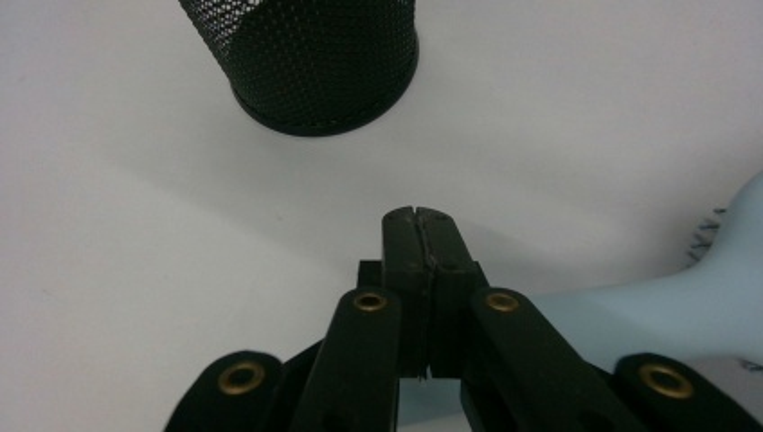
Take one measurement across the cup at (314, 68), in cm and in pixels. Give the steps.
Physical size ≈ 7.3 cm
Endpoints: (222, 68), (414, 68)
Size in pixels = 414 - 222 = 192 px
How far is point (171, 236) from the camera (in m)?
0.15
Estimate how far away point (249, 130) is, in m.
0.16
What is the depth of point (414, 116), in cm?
15.6
